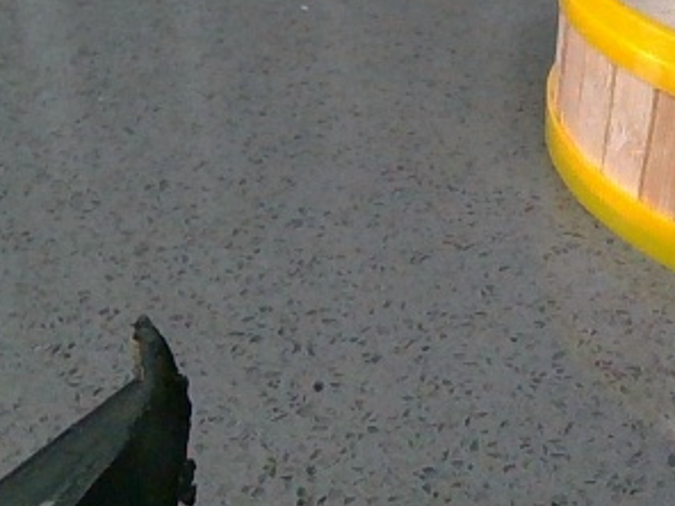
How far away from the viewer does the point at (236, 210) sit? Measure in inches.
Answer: The point at (236, 210) sits about 11 in away.
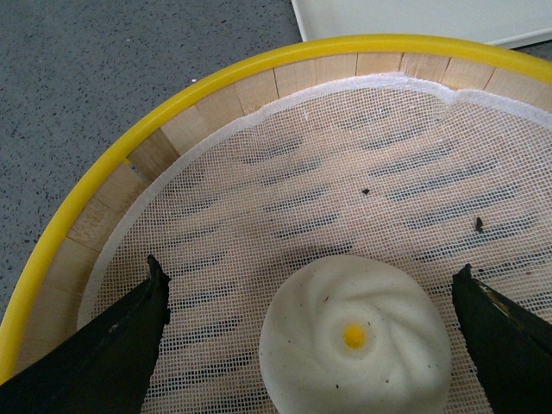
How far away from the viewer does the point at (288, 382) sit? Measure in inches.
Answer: The point at (288, 382) sits about 4 in away.
